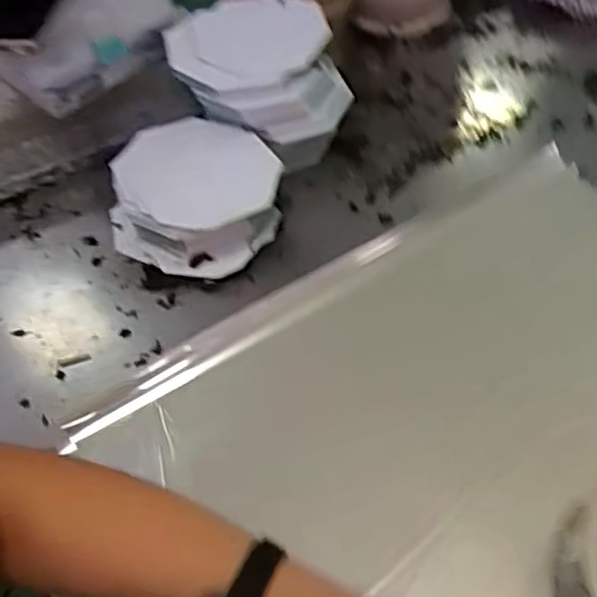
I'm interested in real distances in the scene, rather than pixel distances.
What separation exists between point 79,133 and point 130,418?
0.374m

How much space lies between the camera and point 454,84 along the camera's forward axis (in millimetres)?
861

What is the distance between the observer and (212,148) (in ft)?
2.498

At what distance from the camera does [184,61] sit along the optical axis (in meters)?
0.755

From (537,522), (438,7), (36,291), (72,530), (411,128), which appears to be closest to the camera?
(72,530)

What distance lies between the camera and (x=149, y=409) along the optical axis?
582 mm

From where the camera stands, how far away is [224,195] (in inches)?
27.80

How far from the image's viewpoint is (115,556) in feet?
1.193

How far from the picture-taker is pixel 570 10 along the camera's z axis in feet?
3.056

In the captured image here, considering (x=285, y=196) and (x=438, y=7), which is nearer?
(x=285, y=196)

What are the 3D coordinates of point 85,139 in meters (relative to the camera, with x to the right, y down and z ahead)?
(-0.218, -0.159, 0.823)

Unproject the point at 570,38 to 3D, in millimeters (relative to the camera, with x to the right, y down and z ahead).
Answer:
(385, -356, 915)

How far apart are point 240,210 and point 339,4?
0.317 meters

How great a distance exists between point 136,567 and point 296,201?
0.499m

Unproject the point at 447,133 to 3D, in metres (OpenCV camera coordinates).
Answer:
(0.188, -0.194, 0.806)

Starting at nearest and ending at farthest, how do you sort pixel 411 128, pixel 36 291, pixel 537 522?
pixel 537 522, pixel 36 291, pixel 411 128

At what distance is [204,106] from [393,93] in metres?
0.232

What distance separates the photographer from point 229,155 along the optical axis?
74.9 cm

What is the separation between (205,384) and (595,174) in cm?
49.9

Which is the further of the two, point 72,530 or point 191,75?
point 191,75

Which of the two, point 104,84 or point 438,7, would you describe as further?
point 438,7

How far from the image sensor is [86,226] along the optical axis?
0.799 m

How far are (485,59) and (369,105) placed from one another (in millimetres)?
179
